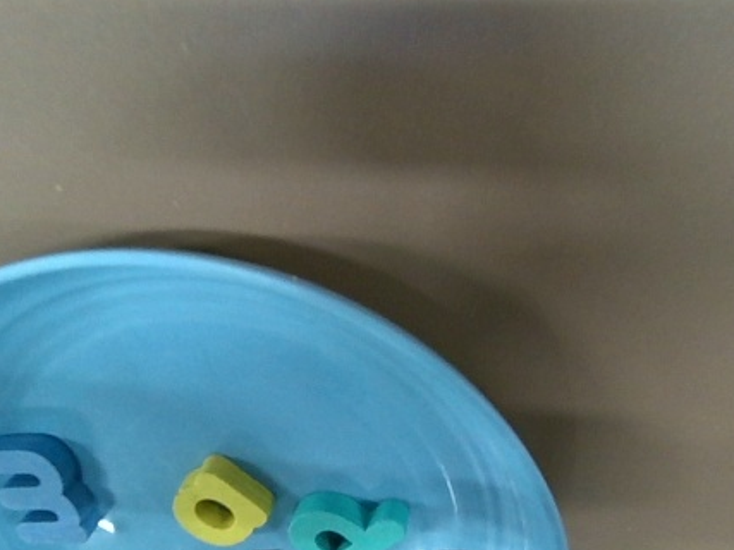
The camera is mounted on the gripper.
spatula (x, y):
can't see any spatula
